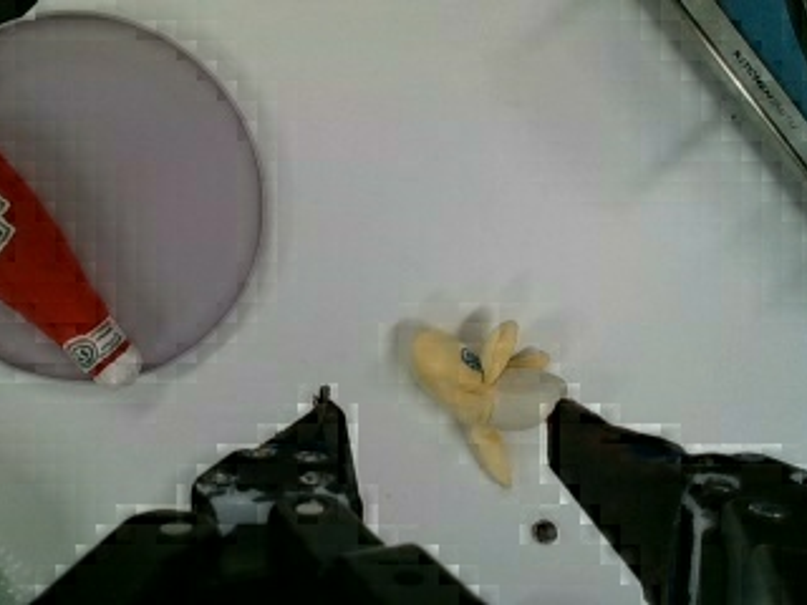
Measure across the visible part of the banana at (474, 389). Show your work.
Real span ~ 7.3 cm
Edges: (445, 412), (530, 349)
Span in pixels = sqrt((530 - 445)**2 + (412 - 349)**2) = 106 px
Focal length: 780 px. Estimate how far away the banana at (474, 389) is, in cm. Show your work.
Distance from the camera = focal length * real span / span in pixels = 780 * 7.3 / 106 = 53.7 cm
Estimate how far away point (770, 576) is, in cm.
9.1
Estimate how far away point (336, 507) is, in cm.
11.0
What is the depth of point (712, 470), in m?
0.129
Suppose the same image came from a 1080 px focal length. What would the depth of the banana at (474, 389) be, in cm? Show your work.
Distance from the camera = focal length * real span / span in pixels = 1080 * 7.3 / 106 = 74.4 cm
